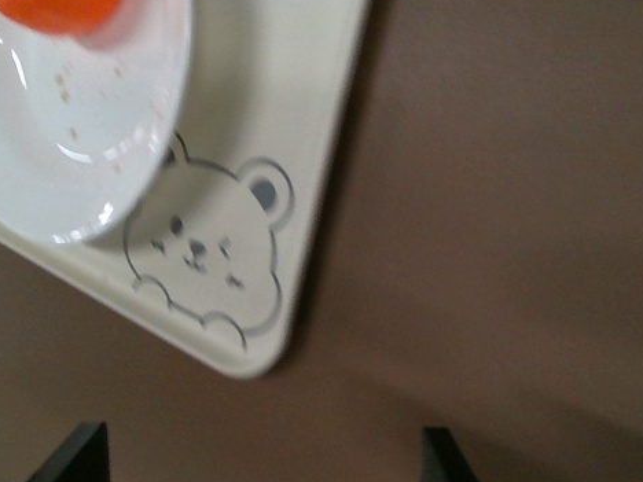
Q: Judging from the image, how far is the tray at 274,120 from the plate at 68,146, in cm?
A: Roughly 15.9 cm
Q: i need the depth for the tray at 274,120
Answer in cm.
A: Roughly 25.6 cm
Q: Depth check: is the plate at 68,146 in front of the spot at pixel 425,456 from the camera's point of view? Yes or no?
A: No
Q: Is the spot at pixel 91,17 farther from the camera than the spot at pixel 99,161, or is it the other way around?
A: The spot at pixel 99,161
